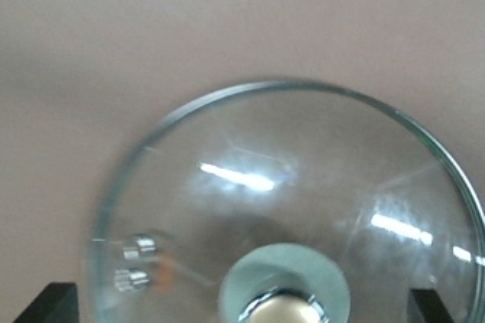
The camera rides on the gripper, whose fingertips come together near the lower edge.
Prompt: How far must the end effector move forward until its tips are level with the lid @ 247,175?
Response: About 16.8 centimetres

